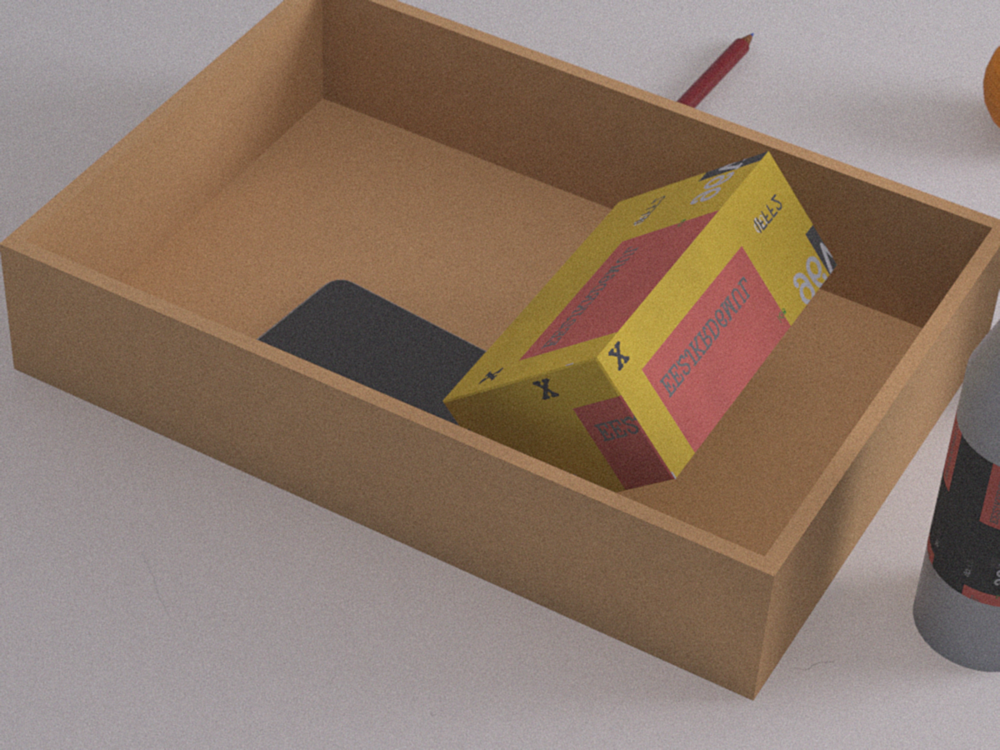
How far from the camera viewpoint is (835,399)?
1176mm

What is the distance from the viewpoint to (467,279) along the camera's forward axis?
1228mm

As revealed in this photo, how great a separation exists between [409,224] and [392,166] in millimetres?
48

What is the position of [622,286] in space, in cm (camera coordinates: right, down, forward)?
(5.2, -3.8, 108.5)

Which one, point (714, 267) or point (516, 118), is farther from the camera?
point (516, 118)

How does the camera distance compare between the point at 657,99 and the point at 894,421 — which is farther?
the point at 657,99

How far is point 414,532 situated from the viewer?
3.579 ft

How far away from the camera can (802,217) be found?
1140 millimetres

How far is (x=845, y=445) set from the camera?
104.8cm

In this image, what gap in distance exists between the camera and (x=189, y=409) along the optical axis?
1122 mm

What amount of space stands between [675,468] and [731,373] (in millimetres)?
60

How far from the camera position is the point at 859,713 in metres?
1.039

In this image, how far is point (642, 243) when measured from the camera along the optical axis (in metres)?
1.121

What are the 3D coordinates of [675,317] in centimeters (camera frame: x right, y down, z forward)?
(7.4, -2.4, 106.4)

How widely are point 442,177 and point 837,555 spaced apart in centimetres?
32.1

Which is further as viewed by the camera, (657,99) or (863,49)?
(863,49)

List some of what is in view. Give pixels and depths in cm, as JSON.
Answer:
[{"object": "pen", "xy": [716, 72], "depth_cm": 135.4}]

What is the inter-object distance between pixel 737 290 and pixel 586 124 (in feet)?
0.609
